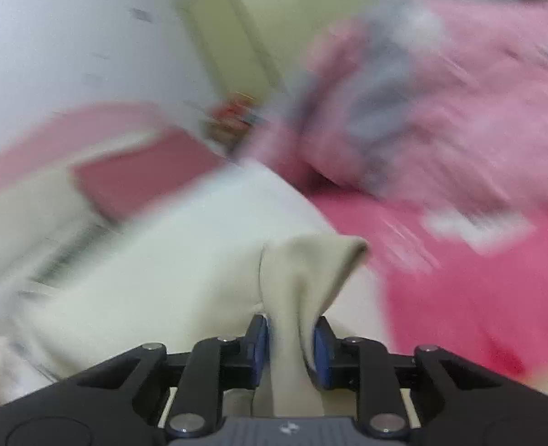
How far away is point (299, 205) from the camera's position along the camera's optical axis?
0.37 meters

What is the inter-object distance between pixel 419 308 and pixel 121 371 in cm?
30.8

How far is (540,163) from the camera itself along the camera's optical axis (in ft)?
1.13

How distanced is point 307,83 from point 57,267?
70.5 cm

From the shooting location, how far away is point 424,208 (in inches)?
19.85

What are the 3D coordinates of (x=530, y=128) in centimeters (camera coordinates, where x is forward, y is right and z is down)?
(37.6, 36.8, -14.5)

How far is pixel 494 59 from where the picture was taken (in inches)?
18.95

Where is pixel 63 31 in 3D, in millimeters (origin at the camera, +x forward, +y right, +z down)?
(1030, -859, -793)

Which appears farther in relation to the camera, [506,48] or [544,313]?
[506,48]

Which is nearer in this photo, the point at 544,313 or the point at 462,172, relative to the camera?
the point at 544,313

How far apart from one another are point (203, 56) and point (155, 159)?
1.13m

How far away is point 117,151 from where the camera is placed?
1028 mm

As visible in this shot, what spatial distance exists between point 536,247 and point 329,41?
57.2 centimetres

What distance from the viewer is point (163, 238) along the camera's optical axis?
0.25 meters

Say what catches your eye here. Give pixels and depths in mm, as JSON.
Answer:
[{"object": "bright pink blanket", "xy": [513, 297], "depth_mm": 256}, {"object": "heaped pink quilt", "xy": [490, 106], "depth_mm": 453}]

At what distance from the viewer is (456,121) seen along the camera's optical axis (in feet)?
1.59

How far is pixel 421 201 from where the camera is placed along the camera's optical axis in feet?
1.72

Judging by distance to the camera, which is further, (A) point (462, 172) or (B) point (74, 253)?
(B) point (74, 253)
